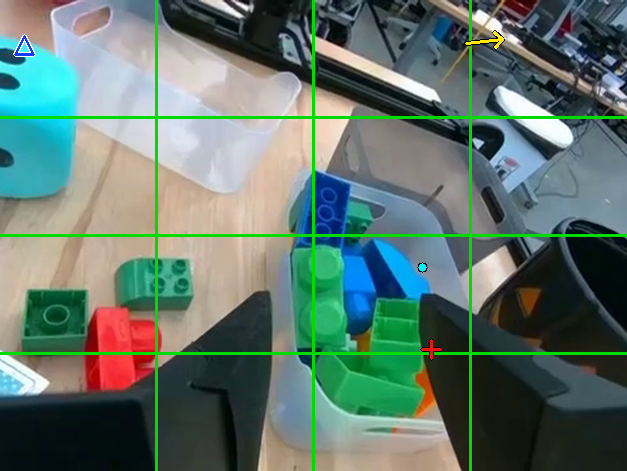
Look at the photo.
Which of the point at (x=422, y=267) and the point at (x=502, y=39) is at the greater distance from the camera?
As for the point at (x=422, y=267) and the point at (x=502, y=39), the farther away is the point at (x=502, y=39).
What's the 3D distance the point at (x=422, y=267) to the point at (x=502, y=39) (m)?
The point at (x=422, y=267) and the point at (x=502, y=39) are 2.113m apart.
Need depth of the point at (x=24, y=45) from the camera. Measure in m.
The point at (x=24, y=45) sits 0.284m from the camera.
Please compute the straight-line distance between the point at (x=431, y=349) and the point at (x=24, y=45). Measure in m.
In the real scene, the point at (x=431, y=349) and the point at (x=24, y=45) are separated by 0.331m, point to point.
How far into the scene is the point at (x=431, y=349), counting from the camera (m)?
Measured from the camera, the point at (x=431, y=349) is 0.096m away.
